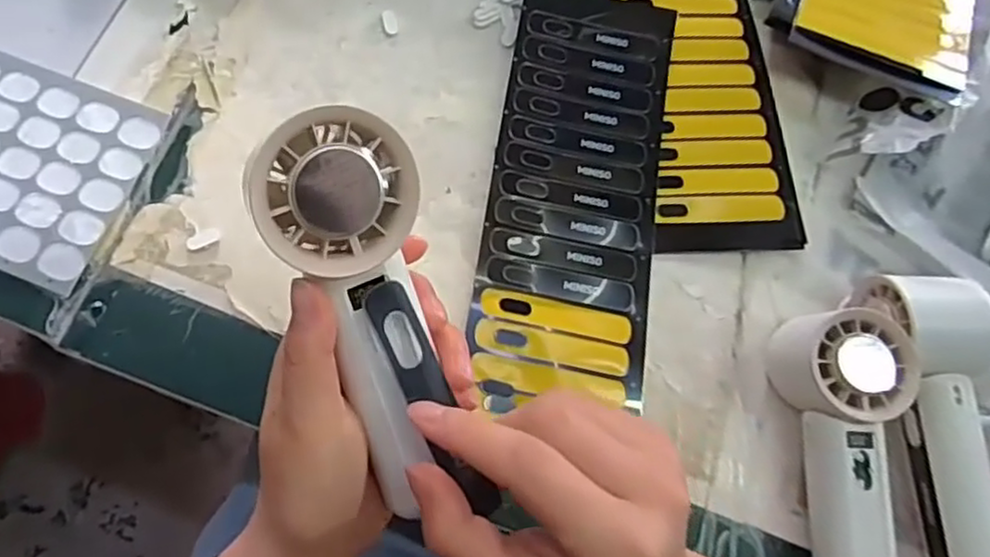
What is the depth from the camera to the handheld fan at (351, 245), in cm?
23.5
